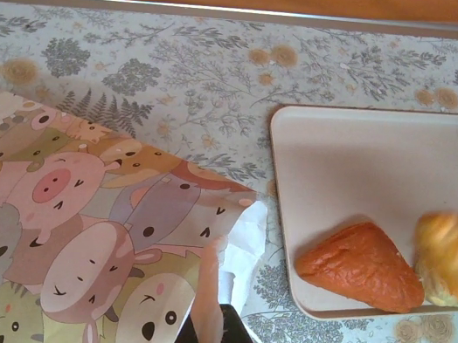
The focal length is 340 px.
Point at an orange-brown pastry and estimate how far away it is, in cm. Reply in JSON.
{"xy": [357, 264], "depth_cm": 35.5}
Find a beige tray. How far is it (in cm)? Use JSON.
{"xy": [350, 164], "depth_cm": 44.6}
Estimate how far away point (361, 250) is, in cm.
36.2
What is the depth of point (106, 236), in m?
0.170
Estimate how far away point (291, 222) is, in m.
0.406
